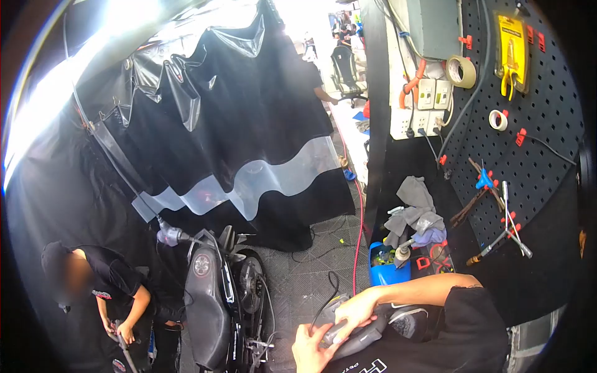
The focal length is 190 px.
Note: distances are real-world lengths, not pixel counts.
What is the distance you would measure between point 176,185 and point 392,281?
1.570 meters

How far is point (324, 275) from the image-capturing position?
1491 mm

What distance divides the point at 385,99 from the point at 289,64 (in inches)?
16.38

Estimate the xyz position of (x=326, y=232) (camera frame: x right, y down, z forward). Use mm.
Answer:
(259, 467, 1780)

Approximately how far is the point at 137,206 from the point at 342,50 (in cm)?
377.4

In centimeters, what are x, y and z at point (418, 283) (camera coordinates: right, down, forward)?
(24.7, 20.7, 30.1)

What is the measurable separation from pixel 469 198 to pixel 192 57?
3.992 feet

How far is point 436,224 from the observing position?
2.176ft

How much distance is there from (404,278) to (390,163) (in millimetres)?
815

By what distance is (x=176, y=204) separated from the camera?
4.597ft

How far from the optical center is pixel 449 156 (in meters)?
0.570

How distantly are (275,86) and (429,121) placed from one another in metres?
0.648

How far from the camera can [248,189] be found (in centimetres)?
124.4

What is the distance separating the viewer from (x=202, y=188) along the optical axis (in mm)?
2002

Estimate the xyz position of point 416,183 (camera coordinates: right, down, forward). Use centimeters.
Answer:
(58.0, 0.1, 82.2)

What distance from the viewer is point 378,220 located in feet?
3.790

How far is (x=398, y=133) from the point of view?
25.36 inches

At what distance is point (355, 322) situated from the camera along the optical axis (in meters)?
0.295
